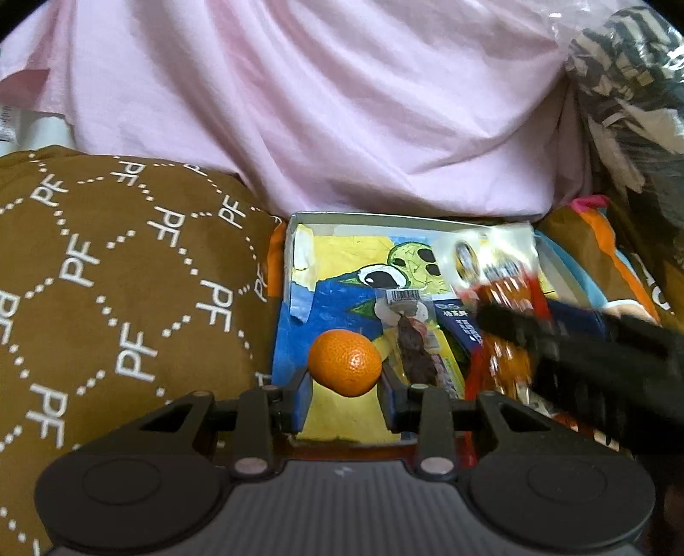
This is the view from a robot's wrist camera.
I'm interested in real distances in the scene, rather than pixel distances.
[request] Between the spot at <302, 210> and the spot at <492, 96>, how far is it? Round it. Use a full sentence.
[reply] The spot at <492, 96> and the spot at <302, 210> are 33 cm apart.
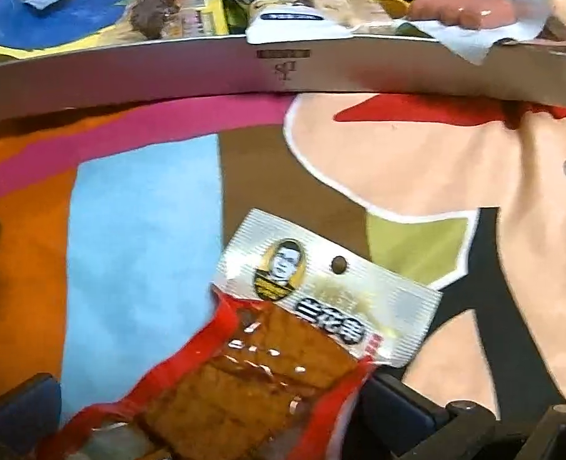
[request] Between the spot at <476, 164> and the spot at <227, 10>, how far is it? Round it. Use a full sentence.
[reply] The spot at <227, 10> and the spot at <476, 164> are 17 cm apart.
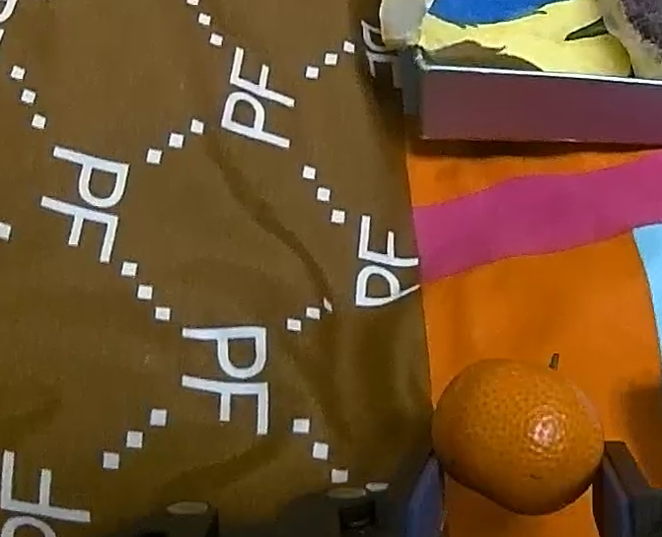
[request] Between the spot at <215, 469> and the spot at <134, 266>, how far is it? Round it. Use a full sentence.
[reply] The spot at <134, 266> and the spot at <215, 469> are 7 cm apart.
